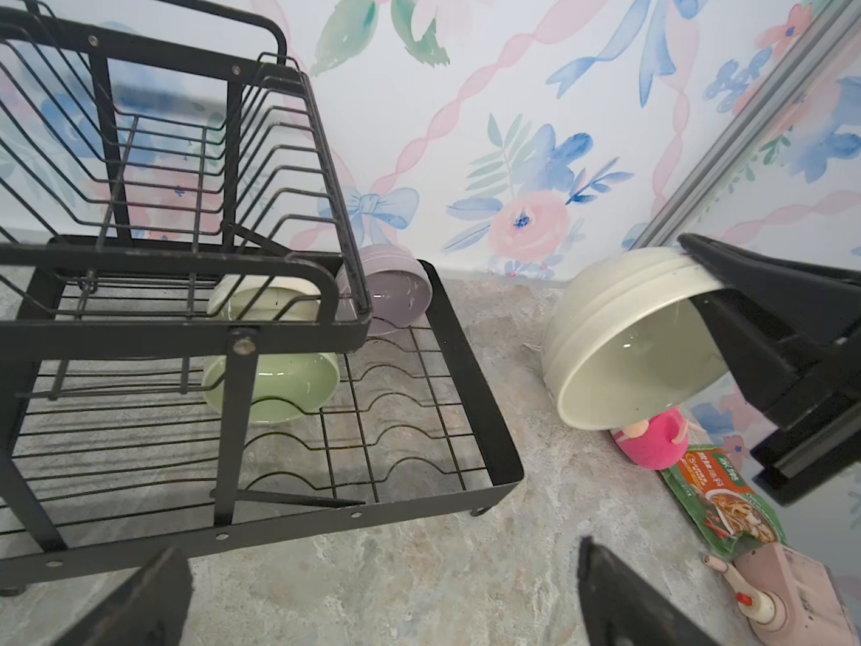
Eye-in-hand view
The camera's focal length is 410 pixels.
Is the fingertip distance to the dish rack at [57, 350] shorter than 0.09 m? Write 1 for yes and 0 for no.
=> 0
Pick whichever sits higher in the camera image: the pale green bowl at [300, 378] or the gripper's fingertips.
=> In the camera image, the pale green bowl at [300, 378] appears higher than the gripper's fingertips.
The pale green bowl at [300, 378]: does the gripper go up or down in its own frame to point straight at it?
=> Move the gripper down.
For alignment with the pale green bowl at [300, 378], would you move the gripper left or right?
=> I'm going with left.
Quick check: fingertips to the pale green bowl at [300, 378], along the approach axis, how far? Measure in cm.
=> Approx. 26.6 cm.
